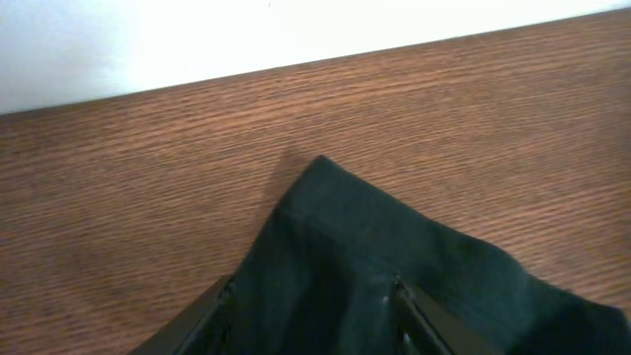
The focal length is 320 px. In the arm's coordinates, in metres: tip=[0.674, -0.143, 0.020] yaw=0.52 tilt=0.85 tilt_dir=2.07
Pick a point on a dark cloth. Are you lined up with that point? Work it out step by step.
Dark cloth: at (345, 238)
Where the gripper would land if lowered vertically: (312, 294)
Gap right in the picture: about 0.012 m
Gap up in the picture: about 0.019 m
Picture right, in the arm's axes = (cos(yaw), sin(yaw)) = (cos(0.52), sin(0.52)) = (0.868, 0.497)
Picture up, in the arm's axes = (-sin(yaw), cos(yaw)) = (-0.497, 0.868)
Move = gap right * picture right + gap up * picture up = 0.012 * (0.868, 0.497) + 0.019 * (-0.497, 0.868) = (0.001, 0.022) m
Target = tip + move = (0.674, -0.143) + (0.001, 0.022) = (0.675, -0.121) m
Length of the move = sqrt(0.001^2 + 0.022^2) = 0.022 m
Lined up (within 0.02 m)? 0.022 >= 0.02, so no
